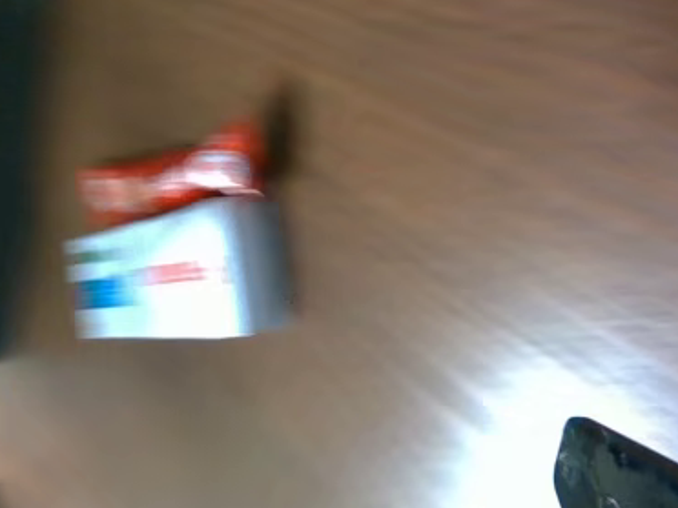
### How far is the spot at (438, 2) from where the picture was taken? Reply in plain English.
The range from the camera to the spot at (438, 2) is 16.9 centimeters.

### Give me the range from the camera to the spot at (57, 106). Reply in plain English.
The image puts the spot at (57, 106) at a depth of 35.1 centimeters.

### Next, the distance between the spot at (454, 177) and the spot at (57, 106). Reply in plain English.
Straight-line distance, the spot at (454, 177) to the spot at (57, 106): 28.4 centimeters.

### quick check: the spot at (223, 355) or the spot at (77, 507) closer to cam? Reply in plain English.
For the spot at (223, 355) versus the spot at (77, 507), closer to the camera is the spot at (223, 355).

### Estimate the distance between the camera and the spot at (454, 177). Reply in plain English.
From the lens, the spot at (454, 177) is about 17.2 centimeters away.

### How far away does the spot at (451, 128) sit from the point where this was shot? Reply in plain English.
The z-distance from the camera to the spot at (451, 128) is 17.1 centimeters.

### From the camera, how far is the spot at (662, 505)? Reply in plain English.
Measured from the camera, the spot at (662, 505) is 7.6 centimeters away.

